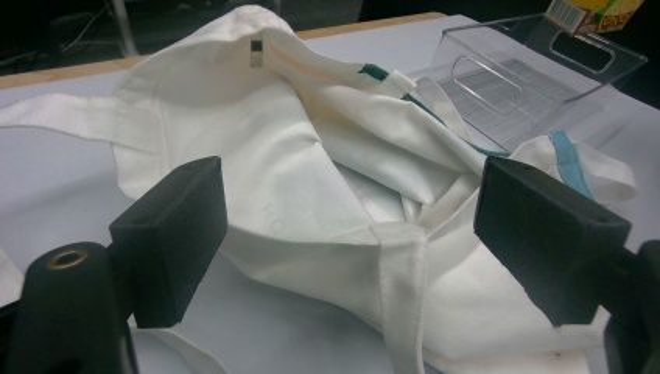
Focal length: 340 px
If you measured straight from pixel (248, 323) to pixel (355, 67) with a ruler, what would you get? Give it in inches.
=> 7.4 in
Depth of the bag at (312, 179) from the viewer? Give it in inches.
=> 8.0 in
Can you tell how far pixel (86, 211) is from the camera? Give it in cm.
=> 24.5 cm
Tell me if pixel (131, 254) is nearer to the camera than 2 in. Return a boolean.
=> false
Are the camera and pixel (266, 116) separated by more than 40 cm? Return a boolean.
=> false
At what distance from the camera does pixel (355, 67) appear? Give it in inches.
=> 9.7 in
